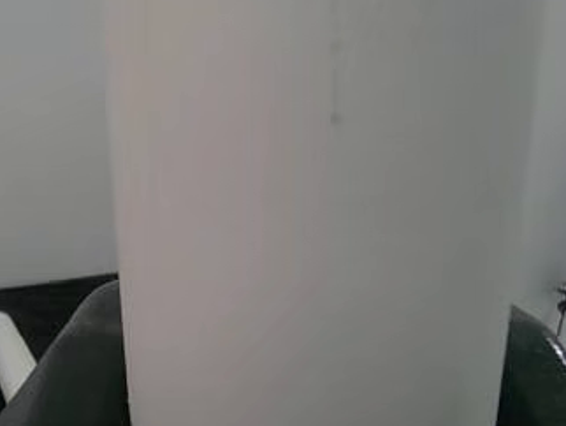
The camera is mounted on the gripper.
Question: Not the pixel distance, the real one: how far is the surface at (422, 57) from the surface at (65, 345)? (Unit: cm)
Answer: 4.4 centimetres.

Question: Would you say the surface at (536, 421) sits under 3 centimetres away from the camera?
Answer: Nope.

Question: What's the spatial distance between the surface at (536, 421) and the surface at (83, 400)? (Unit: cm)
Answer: 4.0 centimetres.

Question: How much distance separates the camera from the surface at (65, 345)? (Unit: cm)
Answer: 7.0 centimetres.

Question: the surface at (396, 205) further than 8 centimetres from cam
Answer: Nope.

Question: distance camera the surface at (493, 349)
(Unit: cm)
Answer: 6.1 centimetres.

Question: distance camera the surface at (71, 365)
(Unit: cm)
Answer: 6.7 centimetres.

